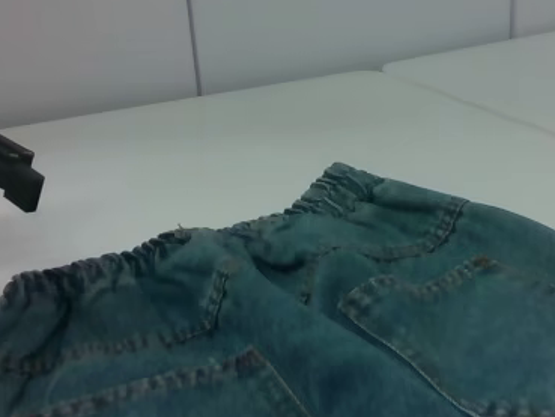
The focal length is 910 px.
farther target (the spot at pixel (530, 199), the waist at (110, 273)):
The spot at pixel (530, 199).
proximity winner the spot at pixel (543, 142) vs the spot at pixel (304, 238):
The spot at pixel (304, 238).
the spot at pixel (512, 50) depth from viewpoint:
99 centimeters.
